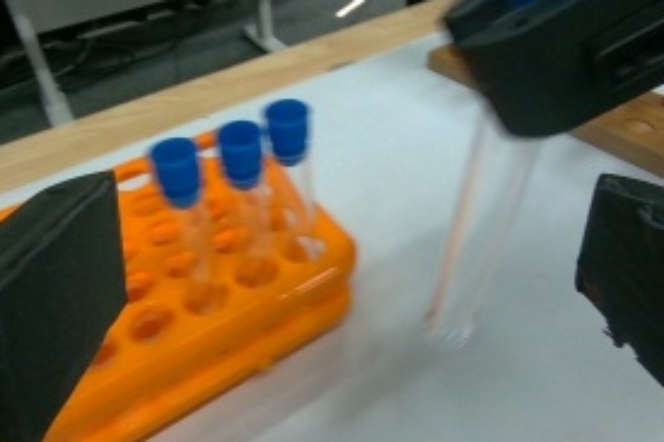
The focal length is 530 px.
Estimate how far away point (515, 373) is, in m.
0.22
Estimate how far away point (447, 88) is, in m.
0.41
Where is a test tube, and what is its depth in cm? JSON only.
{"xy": [240, 136], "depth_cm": 17.0}
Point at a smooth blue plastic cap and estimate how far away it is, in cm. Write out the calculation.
Pixel: (286, 112)
Edges: (287, 100), (287, 165)
Size in the image = 165 - 100 = 65 px
Physical size ≈ 2.3 cm
Depth = focal length · physical size / size in the image = 530 · 2.3 / 65 = 18.8 cm
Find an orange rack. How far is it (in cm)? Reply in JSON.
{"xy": [179, 353], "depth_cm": 18.9}
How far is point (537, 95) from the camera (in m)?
0.09
